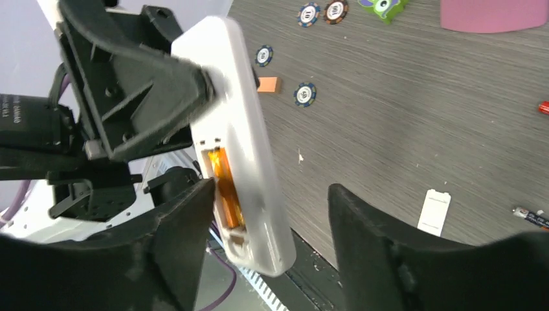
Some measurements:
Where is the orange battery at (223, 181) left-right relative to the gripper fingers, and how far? 2.4 cm left
